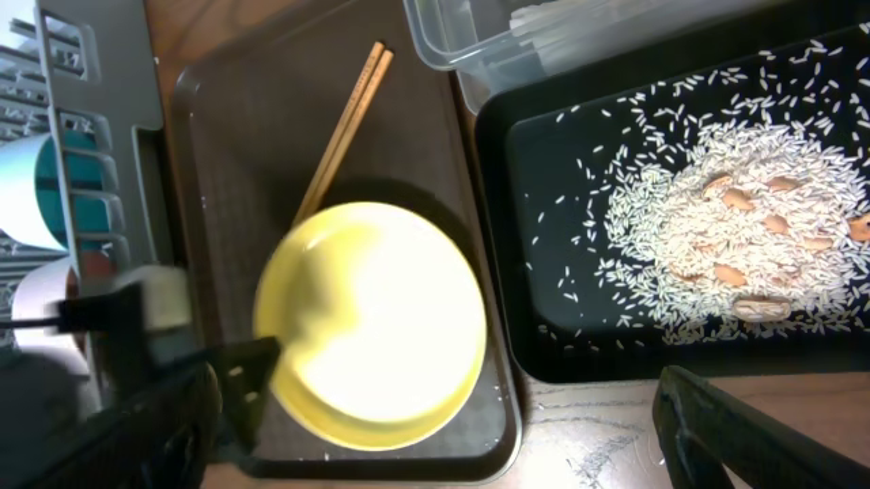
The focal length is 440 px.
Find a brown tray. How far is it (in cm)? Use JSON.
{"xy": [261, 97], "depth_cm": 41.7}
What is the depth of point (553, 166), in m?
0.308
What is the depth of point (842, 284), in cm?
24.3
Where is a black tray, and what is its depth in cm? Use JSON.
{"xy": [526, 156], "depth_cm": 31.6}
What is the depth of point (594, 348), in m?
0.300
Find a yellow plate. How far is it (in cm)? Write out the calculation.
Location: (370, 306)
Edges: (336, 206), (406, 445)
Size in the image = sqrt((406 - 336)^2 + (445 - 206)^2) = 249 px
Real size: about 19.8 cm
Depth = focal length * real size / size in the image = 440 * 19.8 / 249 = 35.0 cm
